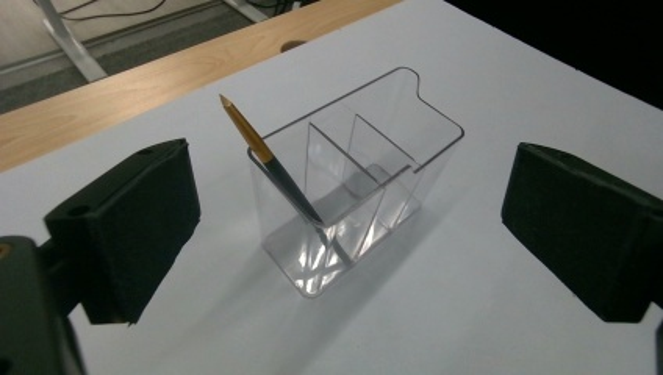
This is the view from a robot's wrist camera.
Query: ok so the spot at (568, 346) and the spot at (293, 241), which one is further away from the camera in this shot
Result: the spot at (568, 346)
Query: Tell me the distance between the camera and the spot at (371, 272).
Result: approx. 0.247 meters
Query: Work out how far the spot at (451, 252) is from the camera's viewpoint.
Result: approx. 0.263 meters
Query: Check whether the distance from the camera to the spot at (35, 33) exceeds 0.8 meters.
Result: yes
Query: 0.8 meters — is the spot at (416, 52) closer than that to the camera?
Result: yes
Query: Camera-to-spot at (110, 58) range?
Result: approx. 1.384 meters
Query: The spot at (110, 58) to the spot at (371, 272), how far?
Result: approx. 1.590 meters
